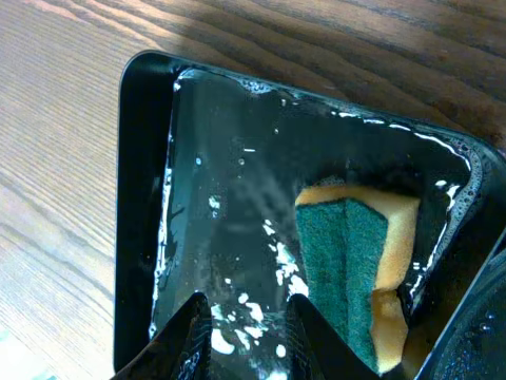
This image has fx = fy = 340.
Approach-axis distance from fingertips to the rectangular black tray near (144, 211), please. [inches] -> 5.6 in
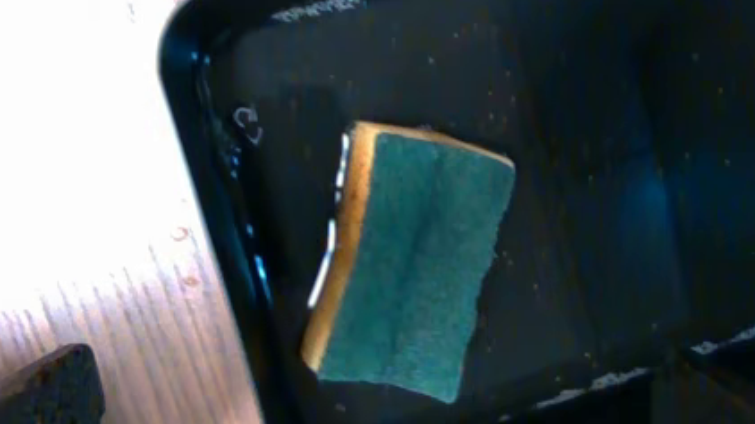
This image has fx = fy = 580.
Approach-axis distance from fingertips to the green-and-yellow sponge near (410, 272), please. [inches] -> 3.7 in
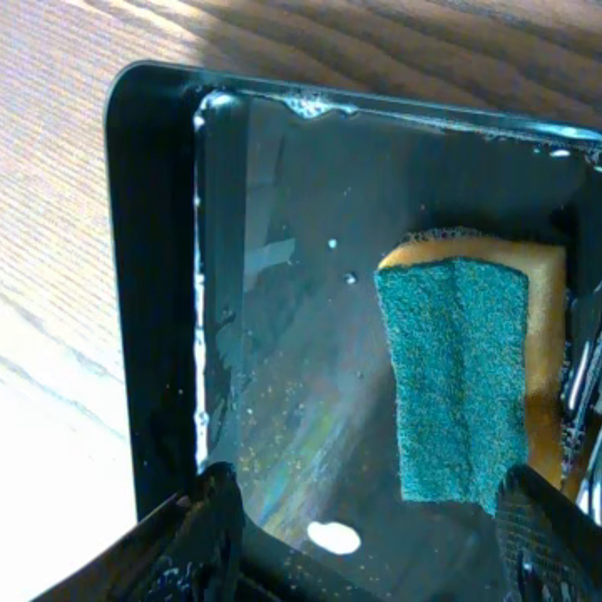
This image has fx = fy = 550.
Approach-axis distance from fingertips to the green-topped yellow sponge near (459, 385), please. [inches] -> 2.7 in
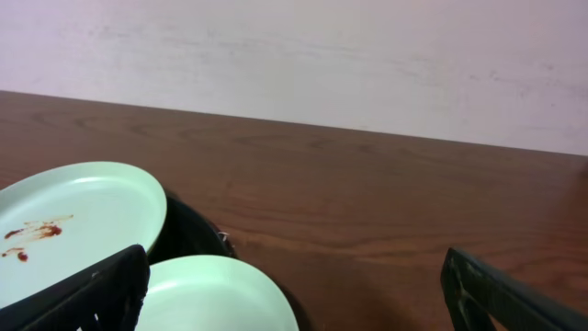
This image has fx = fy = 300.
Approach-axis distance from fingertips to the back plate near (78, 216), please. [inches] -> 7.3 in
